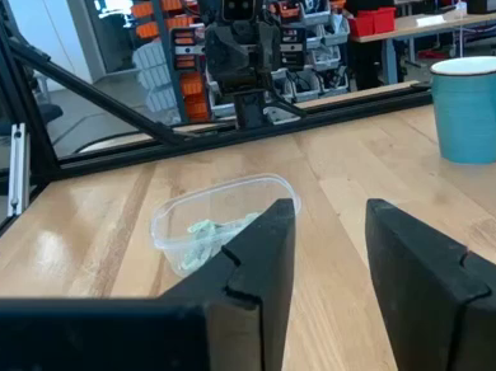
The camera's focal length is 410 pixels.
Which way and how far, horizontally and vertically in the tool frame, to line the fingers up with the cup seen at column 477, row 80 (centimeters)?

Go 20.4 cm to the right and 4.1 cm down.

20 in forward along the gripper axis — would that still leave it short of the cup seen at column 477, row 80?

No

